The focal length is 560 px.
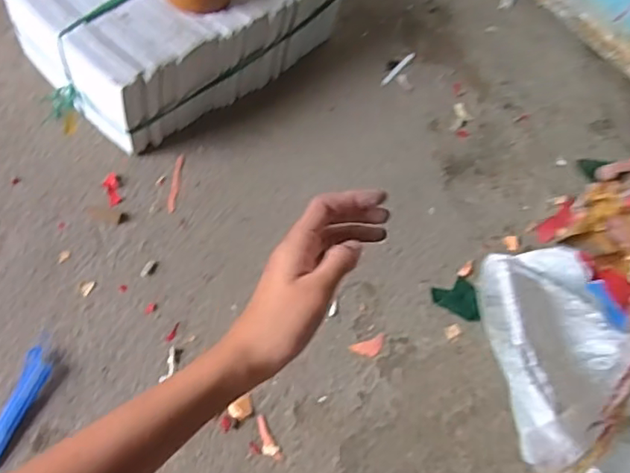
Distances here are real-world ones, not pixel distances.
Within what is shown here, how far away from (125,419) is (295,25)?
2.256ft

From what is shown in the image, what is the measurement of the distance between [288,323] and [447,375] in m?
0.428

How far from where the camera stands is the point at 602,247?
1.003 feet

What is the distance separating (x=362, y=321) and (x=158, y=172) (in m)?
0.338

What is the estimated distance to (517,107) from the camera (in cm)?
92.4

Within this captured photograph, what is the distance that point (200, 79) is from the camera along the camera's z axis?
75.8 cm

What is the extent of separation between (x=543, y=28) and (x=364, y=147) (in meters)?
0.439

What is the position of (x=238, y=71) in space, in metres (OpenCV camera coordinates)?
(-0.115, -0.240, 0.812)

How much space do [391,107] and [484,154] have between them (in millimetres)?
153

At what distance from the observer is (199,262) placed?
0.700 meters

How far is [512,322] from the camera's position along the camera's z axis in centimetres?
38.9

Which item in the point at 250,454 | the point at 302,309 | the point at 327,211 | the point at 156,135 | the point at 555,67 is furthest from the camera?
the point at 555,67

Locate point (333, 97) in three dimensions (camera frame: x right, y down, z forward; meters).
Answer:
(0.022, -0.215, 0.885)

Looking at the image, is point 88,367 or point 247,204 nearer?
point 88,367

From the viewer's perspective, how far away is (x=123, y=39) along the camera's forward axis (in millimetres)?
689

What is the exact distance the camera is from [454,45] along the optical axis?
99.4 cm

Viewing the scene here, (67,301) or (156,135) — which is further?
(156,135)

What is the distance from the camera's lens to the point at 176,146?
788 millimetres

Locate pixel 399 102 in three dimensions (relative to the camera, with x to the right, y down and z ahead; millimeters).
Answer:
(124, -208, 904)

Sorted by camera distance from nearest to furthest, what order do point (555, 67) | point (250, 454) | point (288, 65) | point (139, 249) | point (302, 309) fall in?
point (302, 309) < point (250, 454) < point (139, 249) < point (288, 65) < point (555, 67)

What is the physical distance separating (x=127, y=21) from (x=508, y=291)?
0.587m

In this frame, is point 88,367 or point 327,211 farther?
point 88,367

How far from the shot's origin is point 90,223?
0.697 m
